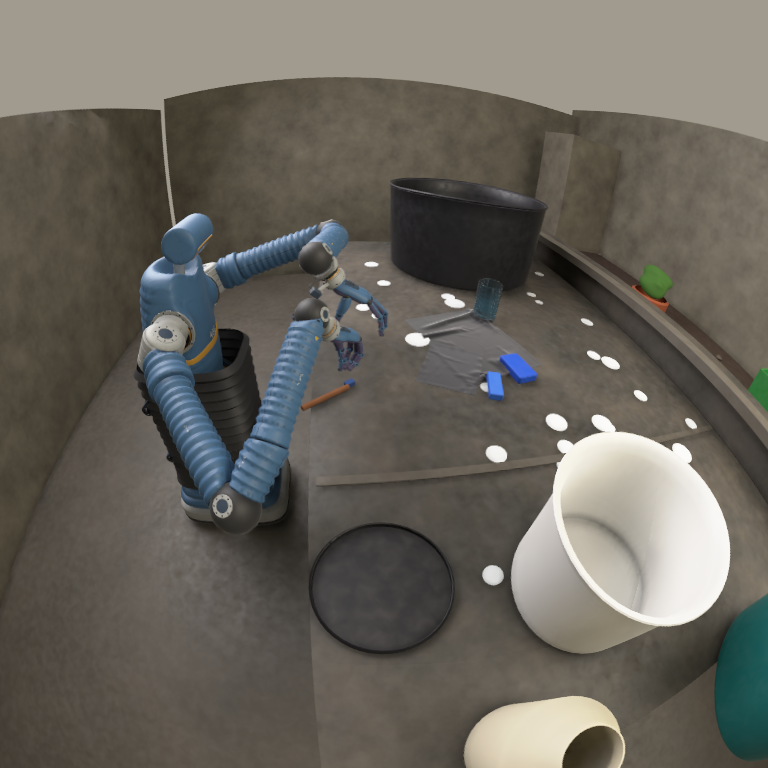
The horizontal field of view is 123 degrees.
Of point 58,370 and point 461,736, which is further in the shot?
point 58,370

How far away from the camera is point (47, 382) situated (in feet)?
5.38

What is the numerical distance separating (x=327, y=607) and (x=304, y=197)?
3.88 metres

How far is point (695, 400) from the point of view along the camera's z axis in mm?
1219

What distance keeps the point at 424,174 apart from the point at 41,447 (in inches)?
168.70

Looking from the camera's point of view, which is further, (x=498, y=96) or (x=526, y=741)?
(x=498, y=96)

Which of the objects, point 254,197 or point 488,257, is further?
point 254,197

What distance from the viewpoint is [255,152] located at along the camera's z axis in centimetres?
308.0

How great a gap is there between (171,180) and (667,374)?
4716mm

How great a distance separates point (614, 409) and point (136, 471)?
247.9 cm

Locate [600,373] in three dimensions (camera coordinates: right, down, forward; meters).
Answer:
(0.946, -0.046, 1.367)

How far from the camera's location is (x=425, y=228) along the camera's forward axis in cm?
175.3

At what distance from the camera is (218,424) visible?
3.984 ft

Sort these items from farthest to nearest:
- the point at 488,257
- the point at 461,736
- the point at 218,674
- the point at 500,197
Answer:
the point at 500,197 → the point at 488,257 → the point at 218,674 → the point at 461,736

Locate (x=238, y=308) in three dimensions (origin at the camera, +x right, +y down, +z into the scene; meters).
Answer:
(-1.462, -0.758, 3.338)

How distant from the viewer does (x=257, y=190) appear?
3.36m

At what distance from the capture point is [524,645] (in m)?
0.57

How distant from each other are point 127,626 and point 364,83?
4614 millimetres

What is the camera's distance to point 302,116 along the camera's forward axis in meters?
2.91

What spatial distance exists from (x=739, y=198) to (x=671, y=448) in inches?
89.52

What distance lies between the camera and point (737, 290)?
1659mm

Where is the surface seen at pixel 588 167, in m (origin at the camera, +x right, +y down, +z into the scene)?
(2.027, -2.146, 2.687)

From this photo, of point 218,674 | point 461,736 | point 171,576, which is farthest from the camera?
point 171,576
